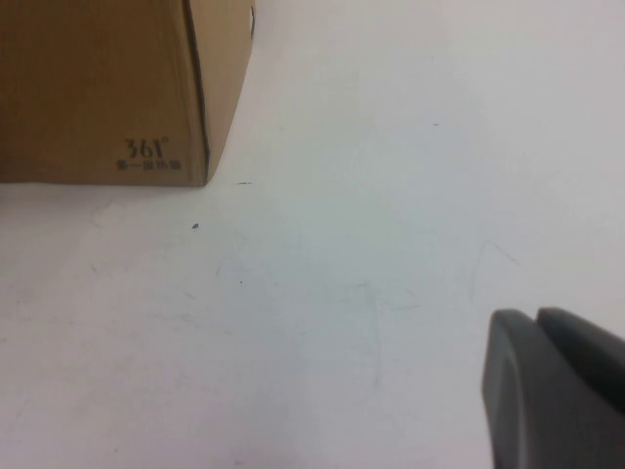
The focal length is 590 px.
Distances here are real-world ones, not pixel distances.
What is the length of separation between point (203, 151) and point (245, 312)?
0.107 metres

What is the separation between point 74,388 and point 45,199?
14.7cm

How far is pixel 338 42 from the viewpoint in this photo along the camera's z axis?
1.668 ft

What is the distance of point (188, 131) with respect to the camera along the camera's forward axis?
32.7cm

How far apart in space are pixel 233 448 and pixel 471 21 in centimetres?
44.2

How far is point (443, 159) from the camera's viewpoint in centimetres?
37.3

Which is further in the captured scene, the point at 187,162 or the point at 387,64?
the point at 387,64

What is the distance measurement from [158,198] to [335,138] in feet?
0.408

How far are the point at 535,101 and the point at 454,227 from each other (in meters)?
0.157

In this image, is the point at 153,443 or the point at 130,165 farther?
the point at 130,165

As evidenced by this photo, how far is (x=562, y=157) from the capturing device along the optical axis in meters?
0.368

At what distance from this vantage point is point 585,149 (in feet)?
1.228

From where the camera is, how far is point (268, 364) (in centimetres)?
26.1

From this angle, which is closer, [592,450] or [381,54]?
[592,450]

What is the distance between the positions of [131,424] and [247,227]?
0.128 m

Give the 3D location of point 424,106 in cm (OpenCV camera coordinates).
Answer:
(8.6, -9.7, 42.2)

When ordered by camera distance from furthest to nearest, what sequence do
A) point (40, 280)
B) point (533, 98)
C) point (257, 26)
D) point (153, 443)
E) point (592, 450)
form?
1. point (257, 26)
2. point (533, 98)
3. point (40, 280)
4. point (153, 443)
5. point (592, 450)

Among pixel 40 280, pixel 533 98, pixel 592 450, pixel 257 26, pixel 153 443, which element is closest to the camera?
pixel 592 450

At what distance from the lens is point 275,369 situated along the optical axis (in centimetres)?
25.9

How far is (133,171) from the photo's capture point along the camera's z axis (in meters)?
0.348

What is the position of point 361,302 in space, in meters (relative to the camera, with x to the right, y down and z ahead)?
(0.028, 0.030, 0.286)

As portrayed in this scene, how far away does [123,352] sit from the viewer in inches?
10.62

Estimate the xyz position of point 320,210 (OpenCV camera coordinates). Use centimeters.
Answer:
(1.0, -1.8, 34.1)
